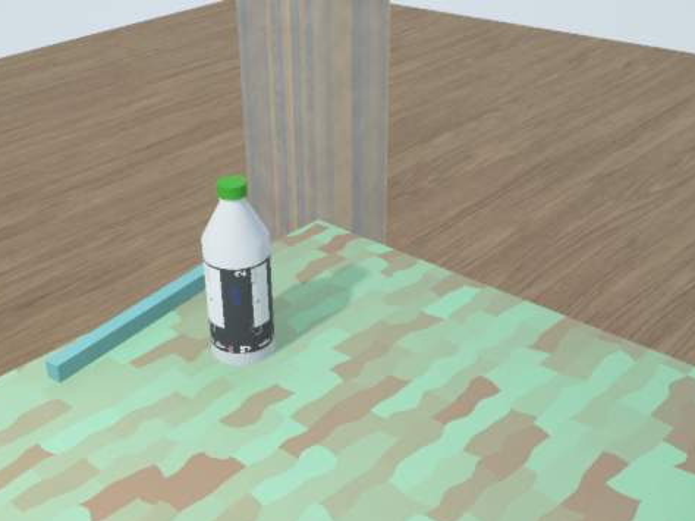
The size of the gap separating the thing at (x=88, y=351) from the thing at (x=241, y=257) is 8 centimeters.
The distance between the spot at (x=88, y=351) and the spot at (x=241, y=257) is 20 centimeters.
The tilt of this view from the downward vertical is 61°.
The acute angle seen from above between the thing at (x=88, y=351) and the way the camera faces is 33°.
